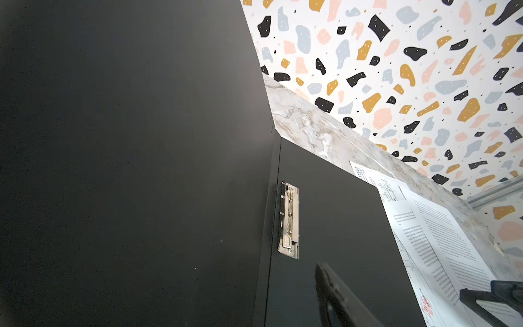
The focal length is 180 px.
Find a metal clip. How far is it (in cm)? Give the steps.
Pixel: (287, 247)
Edge pixels: (288, 183), (288, 256)
Size in the image = 256 − 183 = 73 px
Actual size ≈ 9.0 cm
Depth = focal length × actual size ÷ size in the image = 180 × 9.0 ÷ 73 = 22.2 cm
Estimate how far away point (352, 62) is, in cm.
47.0
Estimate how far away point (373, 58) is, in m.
0.458
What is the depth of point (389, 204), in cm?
37.9
